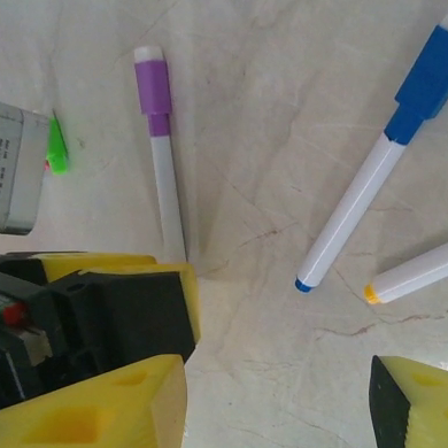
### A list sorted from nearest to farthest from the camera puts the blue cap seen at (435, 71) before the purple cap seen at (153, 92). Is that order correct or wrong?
correct

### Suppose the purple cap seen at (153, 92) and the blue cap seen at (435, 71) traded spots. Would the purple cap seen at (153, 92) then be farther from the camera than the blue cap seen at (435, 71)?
no

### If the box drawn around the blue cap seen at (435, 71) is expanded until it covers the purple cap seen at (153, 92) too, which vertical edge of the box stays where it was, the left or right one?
right

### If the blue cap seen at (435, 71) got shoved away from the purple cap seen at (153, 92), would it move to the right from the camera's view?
yes

